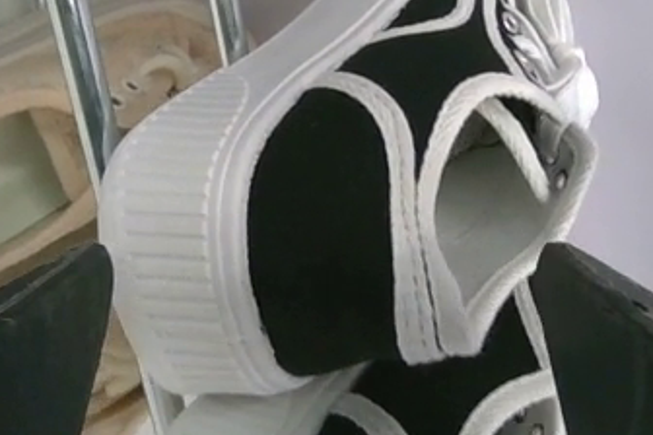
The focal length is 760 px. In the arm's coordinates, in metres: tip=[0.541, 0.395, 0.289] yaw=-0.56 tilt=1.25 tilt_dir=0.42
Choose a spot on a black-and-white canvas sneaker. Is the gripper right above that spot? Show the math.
Black-and-white canvas sneaker: pixel (339, 204)
Spot straight below the gripper: (197, 253)
Gap right in the picture ~ 0.016 m
Gap up in the picture ~ 0.011 m
Picture right, in the arm's axes = (cos(yaw), sin(yaw)) = (cos(-0.56), sin(-0.56)) = (0.847, -0.531)
Picture up, in the arm's axes = (-sin(yaw), cos(yaw)) = (0.531, 0.847)
Move = gap right * picture right + gap up * picture up = 0.016 * (0.847, -0.531) + 0.011 * (0.531, 0.847) = (0.019, 0.001) m
Goal = tip + move = (0.541, 0.395) + (0.019, 0.001) = (0.560, 0.396) m
Length of the move = sqrt(0.019**2 + 0.001**2) = 0.019 m
Lined up (within 0.02 m)? 0.019 < 0.02, so yes
